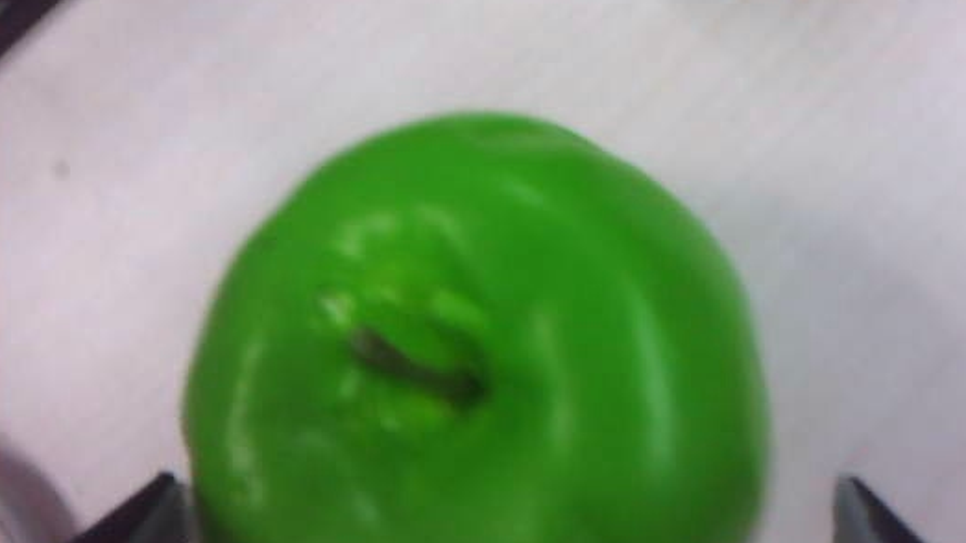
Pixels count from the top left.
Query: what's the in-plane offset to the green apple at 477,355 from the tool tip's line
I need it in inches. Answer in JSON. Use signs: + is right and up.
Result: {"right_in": -0.1, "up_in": 0.4}
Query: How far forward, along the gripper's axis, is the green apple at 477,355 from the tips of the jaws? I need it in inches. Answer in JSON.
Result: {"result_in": 0.4}
